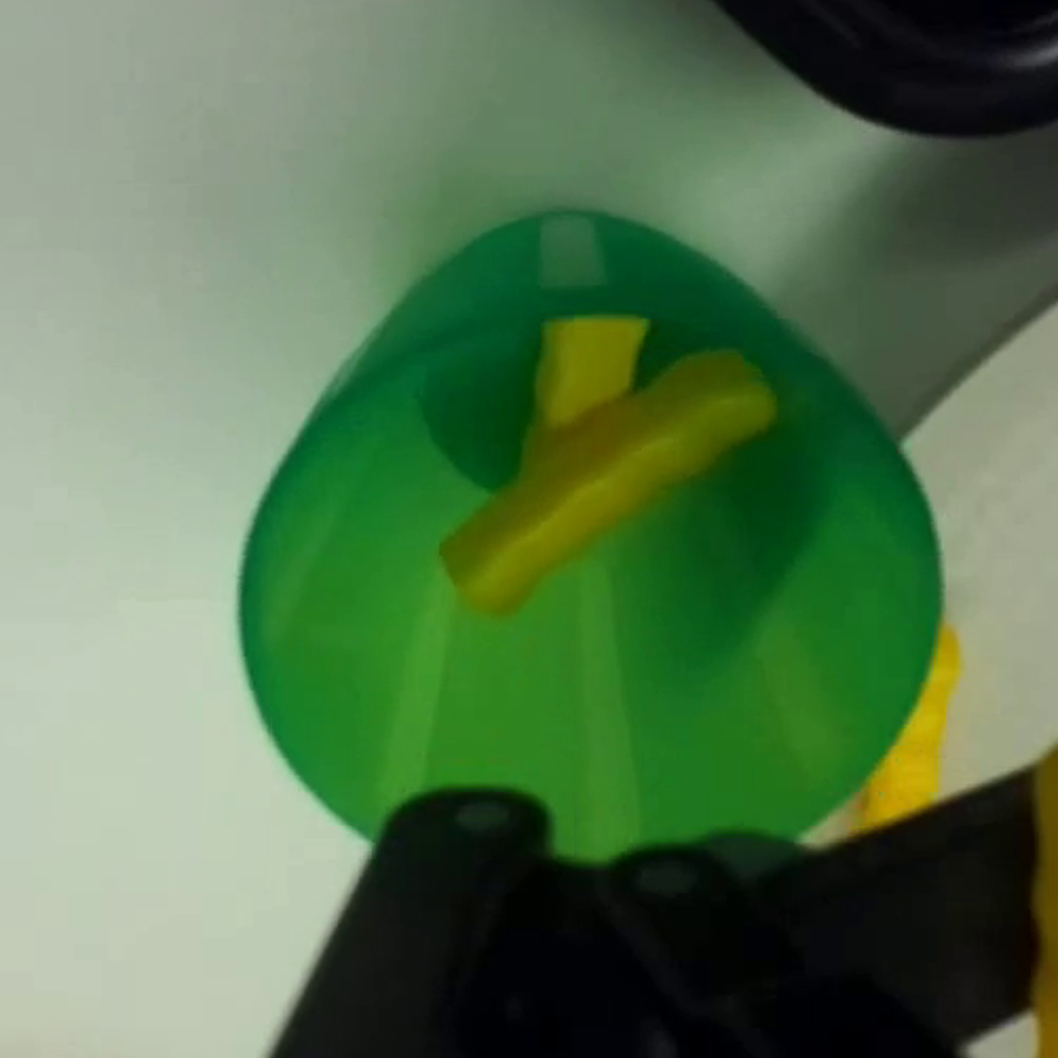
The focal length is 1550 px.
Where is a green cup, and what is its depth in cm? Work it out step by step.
Pixel: (691, 685)
Edges: (364, 831), (810, 349)
Span in pixels = √((810 − 364)² + (831 − 349)²) = 657 px
Physical span ≈ 8.9 cm
Distance = focal length × physical span ÷ span in pixels = 1550 × 8.9 ÷ 657 = 21.0 cm
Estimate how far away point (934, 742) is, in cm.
26.4
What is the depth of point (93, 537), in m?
0.241
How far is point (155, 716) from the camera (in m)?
0.258
